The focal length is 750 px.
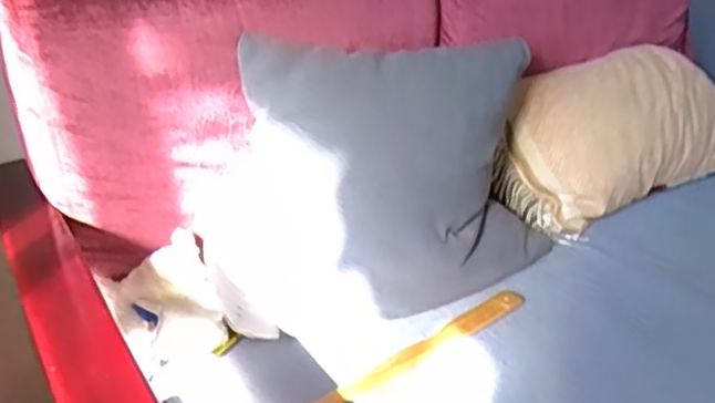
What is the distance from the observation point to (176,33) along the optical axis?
0.890 m

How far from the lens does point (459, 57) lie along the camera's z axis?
1.020 metres

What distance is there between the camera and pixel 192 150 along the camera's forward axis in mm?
970

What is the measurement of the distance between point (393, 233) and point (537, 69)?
490 mm

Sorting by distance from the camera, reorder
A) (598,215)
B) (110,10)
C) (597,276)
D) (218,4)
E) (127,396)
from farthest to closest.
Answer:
(598,215), (597,276), (218,4), (110,10), (127,396)

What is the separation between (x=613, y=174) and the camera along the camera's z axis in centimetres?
117.0

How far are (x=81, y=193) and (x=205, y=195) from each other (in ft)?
0.544

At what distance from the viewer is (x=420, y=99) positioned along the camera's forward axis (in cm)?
95.8

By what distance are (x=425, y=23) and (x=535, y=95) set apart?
22.9cm

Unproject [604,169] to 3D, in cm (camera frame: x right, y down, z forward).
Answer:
(38.2, -4.9, 115.8)

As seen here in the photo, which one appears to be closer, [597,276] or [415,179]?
[415,179]

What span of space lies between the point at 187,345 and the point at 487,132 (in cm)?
48.2

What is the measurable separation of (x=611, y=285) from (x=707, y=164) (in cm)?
39.3

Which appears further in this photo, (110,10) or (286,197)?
(286,197)

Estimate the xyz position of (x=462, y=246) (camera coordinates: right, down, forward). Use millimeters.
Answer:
(138, 59, 990)

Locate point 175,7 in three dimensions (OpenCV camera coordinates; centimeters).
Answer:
(-21.5, -22.9, 88.4)

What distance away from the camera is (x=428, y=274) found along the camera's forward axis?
3.191ft

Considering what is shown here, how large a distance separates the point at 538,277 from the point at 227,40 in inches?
21.13

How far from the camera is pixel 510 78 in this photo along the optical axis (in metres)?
1.034

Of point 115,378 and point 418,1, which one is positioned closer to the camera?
point 115,378

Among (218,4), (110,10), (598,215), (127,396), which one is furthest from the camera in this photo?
(598,215)

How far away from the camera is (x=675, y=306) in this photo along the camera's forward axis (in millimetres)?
1016

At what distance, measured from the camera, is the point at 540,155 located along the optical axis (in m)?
1.180
